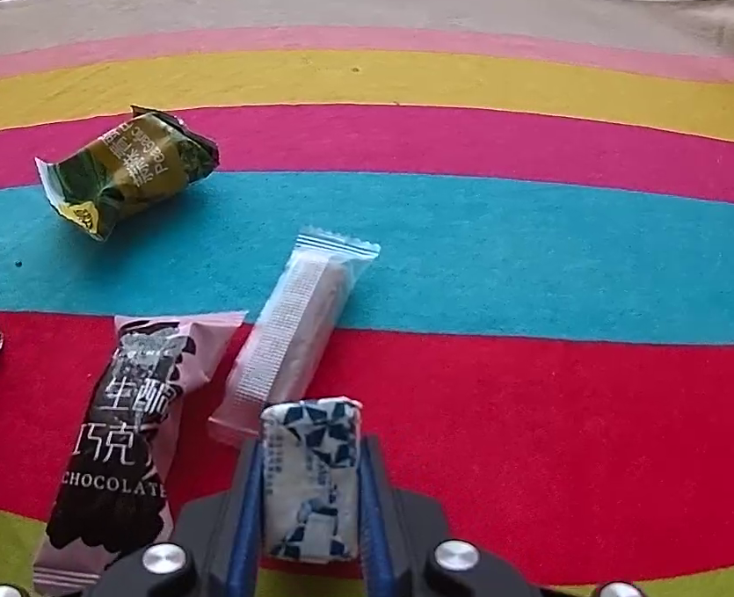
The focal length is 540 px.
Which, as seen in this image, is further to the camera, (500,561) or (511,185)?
(511,185)

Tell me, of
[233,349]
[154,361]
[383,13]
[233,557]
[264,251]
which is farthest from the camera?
[383,13]

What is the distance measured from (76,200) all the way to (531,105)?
0.603 feet

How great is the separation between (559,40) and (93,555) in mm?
289

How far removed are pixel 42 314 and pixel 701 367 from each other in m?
0.21

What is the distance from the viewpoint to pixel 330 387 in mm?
141

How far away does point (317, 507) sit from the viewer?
106 millimetres

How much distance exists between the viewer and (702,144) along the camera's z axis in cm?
20.1

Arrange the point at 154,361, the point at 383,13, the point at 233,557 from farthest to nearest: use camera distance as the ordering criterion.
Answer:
the point at 383,13, the point at 154,361, the point at 233,557

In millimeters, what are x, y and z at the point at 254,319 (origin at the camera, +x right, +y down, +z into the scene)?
(-32, 6, 153)

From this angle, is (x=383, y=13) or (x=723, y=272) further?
(x=383, y=13)

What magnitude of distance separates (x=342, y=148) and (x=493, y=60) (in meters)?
0.10

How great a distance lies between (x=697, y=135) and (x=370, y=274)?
0.557 ft

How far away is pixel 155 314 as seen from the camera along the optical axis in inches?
6.11

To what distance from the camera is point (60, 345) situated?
0.15 m

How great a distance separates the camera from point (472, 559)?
0.252 ft

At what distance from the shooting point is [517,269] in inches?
6.39

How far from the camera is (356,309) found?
0.508 feet

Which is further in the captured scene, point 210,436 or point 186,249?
point 186,249

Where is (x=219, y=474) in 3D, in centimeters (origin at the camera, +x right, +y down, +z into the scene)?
(-3.7, 4.4, 12.7)

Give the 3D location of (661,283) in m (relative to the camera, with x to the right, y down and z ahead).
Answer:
(0.097, -0.006, 0.159)

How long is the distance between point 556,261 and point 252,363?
99mm

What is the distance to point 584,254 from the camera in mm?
165
